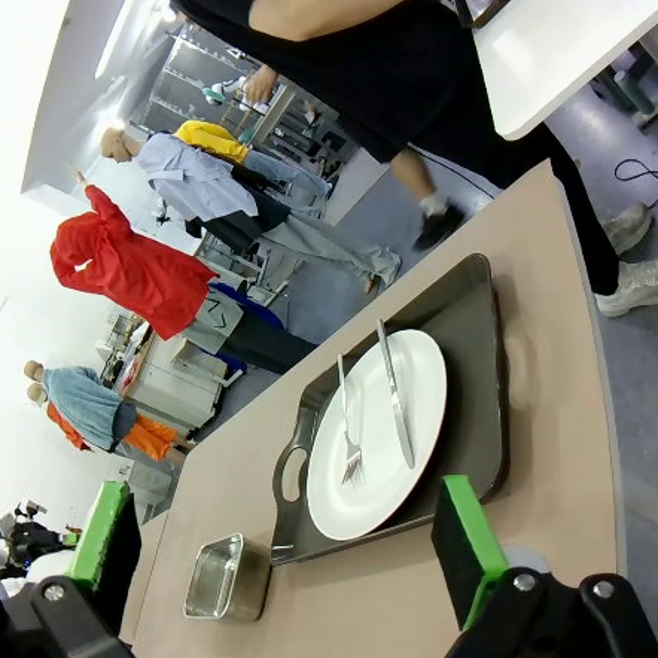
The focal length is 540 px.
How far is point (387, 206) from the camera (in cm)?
335.5
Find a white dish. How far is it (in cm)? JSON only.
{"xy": [347, 509], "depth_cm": 58.5}
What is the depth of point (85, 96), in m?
3.926
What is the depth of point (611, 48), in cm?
54.6
